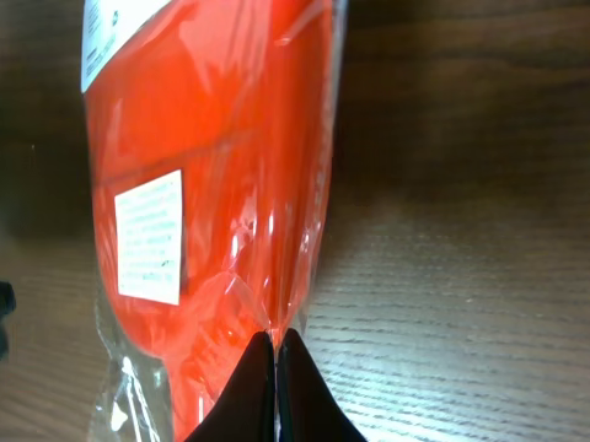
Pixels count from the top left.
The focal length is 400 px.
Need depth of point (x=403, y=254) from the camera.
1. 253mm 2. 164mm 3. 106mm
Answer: 2
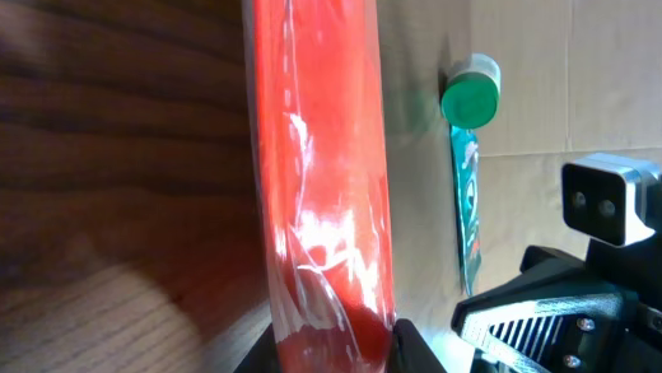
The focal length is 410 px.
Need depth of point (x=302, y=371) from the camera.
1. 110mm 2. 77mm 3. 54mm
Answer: 2
